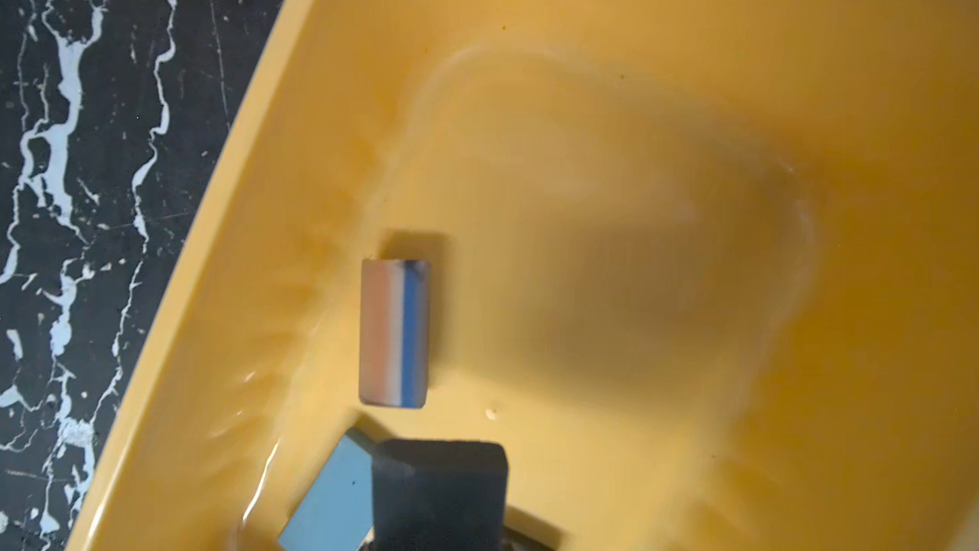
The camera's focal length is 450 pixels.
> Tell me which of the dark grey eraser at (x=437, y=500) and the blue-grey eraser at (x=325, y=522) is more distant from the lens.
The blue-grey eraser.
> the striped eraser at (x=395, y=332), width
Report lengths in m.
Approximately 0.022 m.
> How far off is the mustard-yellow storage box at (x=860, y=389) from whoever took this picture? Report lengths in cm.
Approximately 11.6 cm.
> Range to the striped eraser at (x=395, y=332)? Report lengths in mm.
Approximately 142 mm.
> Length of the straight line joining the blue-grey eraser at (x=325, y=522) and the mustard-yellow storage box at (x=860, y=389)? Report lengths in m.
Approximately 0.158 m.
